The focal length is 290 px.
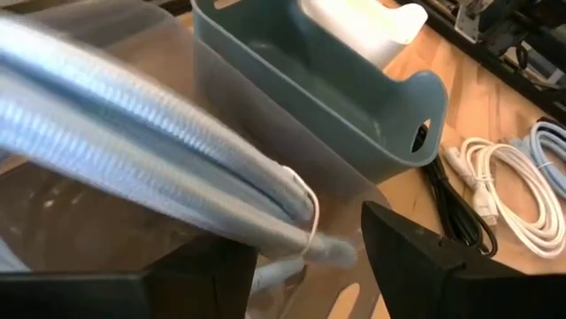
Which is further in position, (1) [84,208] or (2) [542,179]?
(2) [542,179]

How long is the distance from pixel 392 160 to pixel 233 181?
13.4 centimetres

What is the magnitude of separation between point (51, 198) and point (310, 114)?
0.165m

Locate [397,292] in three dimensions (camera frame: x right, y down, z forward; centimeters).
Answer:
(3.1, 3.7, 8.0)

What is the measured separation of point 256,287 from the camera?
184 mm

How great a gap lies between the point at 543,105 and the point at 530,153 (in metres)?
0.192

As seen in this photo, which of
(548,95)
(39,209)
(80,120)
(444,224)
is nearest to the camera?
(80,120)

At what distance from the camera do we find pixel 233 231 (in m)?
0.074

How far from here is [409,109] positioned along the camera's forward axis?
0.920 feet

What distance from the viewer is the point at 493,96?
478 millimetres

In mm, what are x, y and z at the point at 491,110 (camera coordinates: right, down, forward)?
(324, -81, 446)

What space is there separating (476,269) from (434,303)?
0.039 ft

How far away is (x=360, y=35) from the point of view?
28.2cm

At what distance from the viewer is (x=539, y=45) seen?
0.529m

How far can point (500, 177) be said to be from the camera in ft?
1.170

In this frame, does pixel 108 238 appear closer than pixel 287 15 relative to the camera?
Yes

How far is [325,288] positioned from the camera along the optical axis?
0.664 feet
